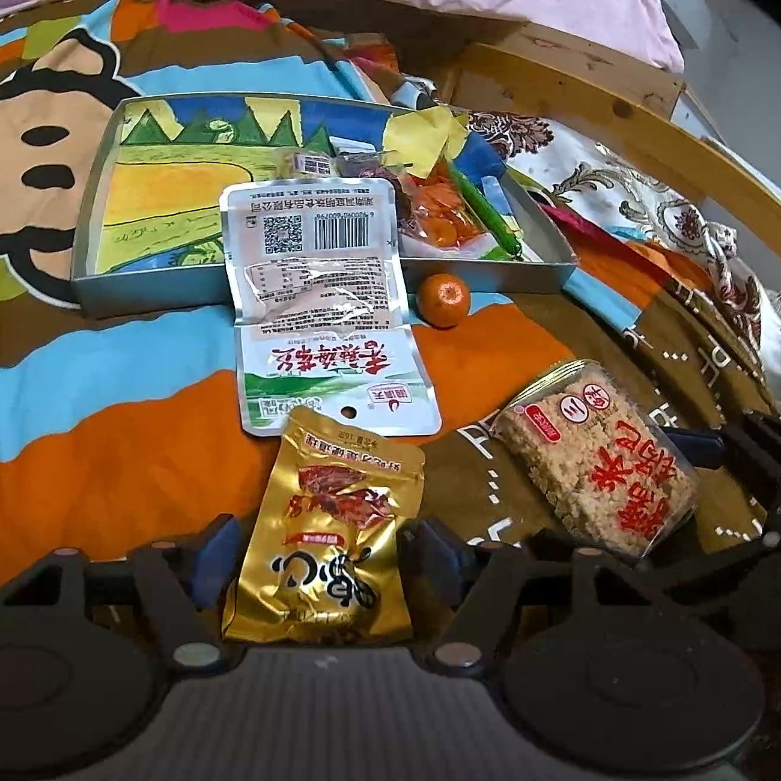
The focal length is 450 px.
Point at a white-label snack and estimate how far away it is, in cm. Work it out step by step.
Location: (323, 334)
Edge pixels: (236, 319), (406, 302)
Size in pixels = √((406 − 236)² + (319 − 302)²) = 171 px
True size ≈ 9.4 cm
Distance from the camera = focal length × true size ÷ size in pixels = 450 × 9.4 ÷ 171 = 24.7 cm
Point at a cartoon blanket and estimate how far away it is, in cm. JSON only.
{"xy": [9, 426], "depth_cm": 16.8}
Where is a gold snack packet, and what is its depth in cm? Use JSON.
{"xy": [319, 571], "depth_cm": 13.8}
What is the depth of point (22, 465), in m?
0.157
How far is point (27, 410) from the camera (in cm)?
17.6
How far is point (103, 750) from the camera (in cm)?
3.7
